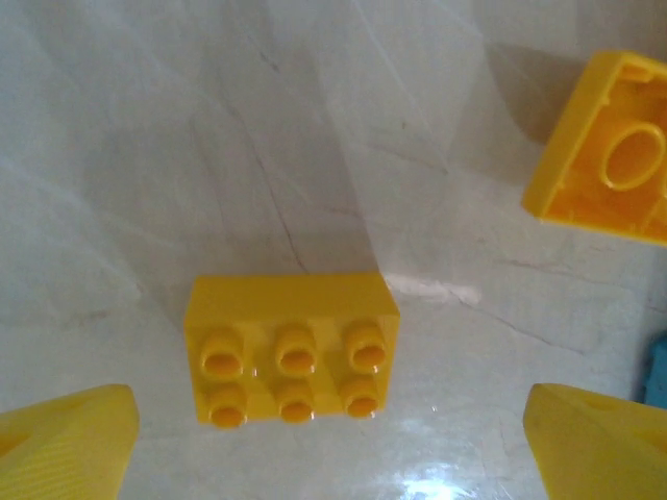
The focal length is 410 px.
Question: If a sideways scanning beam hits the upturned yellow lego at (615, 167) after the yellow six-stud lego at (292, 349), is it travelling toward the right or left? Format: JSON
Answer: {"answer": "right"}

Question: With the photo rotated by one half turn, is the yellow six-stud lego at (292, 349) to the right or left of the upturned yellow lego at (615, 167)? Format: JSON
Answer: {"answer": "right"}

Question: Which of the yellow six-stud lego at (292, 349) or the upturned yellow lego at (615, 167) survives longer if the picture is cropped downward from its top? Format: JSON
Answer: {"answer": "the yellow six-stud lego"}

